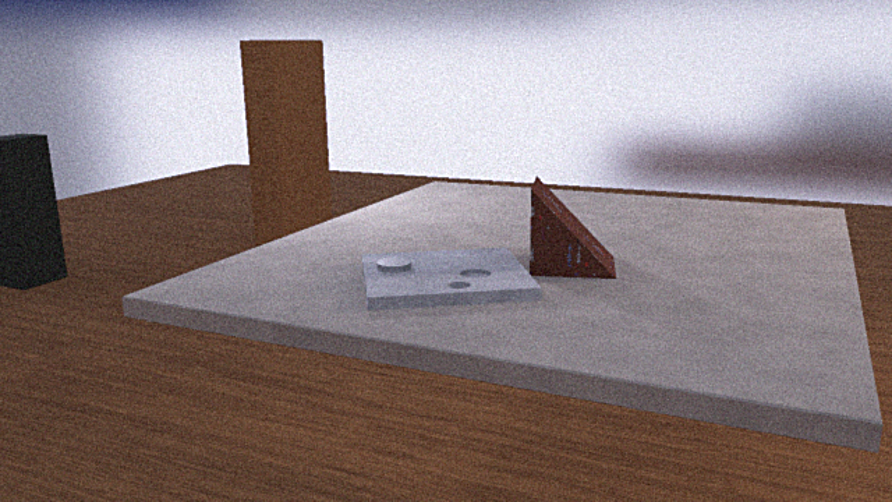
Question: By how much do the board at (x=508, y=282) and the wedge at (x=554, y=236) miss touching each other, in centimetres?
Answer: 1.1 centimeters

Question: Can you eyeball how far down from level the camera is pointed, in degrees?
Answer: 15 deg

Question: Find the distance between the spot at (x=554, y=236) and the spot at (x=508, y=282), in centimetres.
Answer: 11.1 centimeters

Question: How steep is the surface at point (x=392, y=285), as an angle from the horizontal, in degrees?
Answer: 0 deg

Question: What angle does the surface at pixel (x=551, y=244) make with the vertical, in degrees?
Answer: 0 deg

